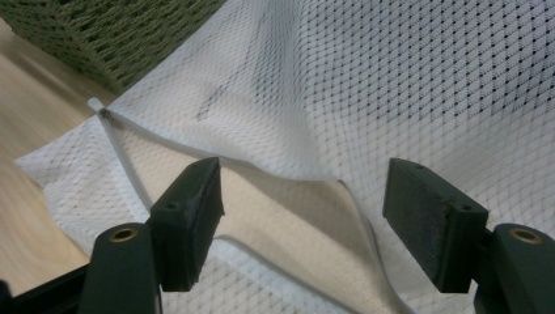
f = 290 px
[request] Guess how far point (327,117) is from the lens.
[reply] 18.1 centimetres.
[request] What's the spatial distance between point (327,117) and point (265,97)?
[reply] The distance is about 8.2 centimetres.
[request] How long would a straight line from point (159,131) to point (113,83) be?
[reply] About 7.0 centimetres, straight-line.
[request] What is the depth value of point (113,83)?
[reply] Its depth is about 26.4 centimetres.
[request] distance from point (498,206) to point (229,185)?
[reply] About 16.7 centimetres.
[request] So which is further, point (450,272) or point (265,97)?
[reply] That's point (265,97).
